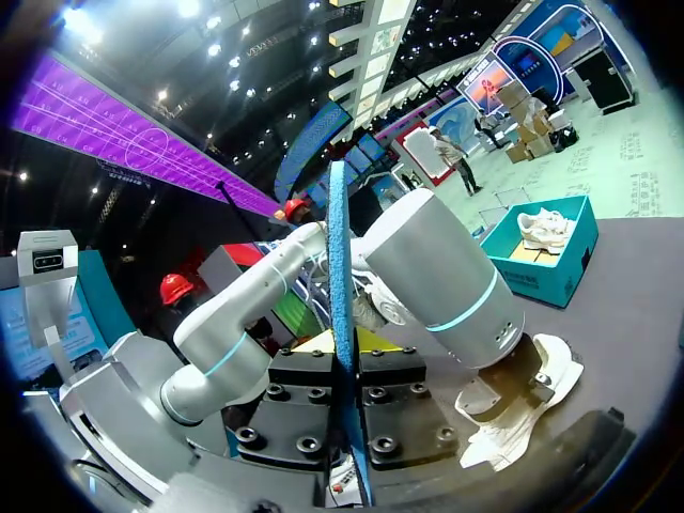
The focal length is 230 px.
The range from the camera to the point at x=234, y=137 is 6091 mm.
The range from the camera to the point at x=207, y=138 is 5331 mm.
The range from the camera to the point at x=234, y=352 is 318 mm.
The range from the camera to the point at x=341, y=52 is 5276 mm.
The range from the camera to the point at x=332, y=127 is 7382 mm.
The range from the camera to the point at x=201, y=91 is 3834 mm.
